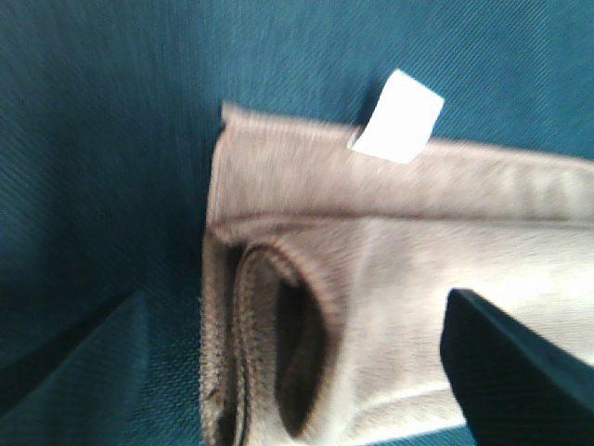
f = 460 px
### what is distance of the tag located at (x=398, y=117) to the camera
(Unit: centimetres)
about 19 centimetres

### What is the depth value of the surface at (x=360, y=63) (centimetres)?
about 18 centimetres

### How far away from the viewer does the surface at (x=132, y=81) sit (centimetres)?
about 14 centimetres

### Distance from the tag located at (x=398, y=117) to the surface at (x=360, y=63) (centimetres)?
about 3 centimetres

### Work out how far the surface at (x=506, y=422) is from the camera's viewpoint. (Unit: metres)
about 0.09 metres

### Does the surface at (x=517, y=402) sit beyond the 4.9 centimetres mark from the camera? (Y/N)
Y

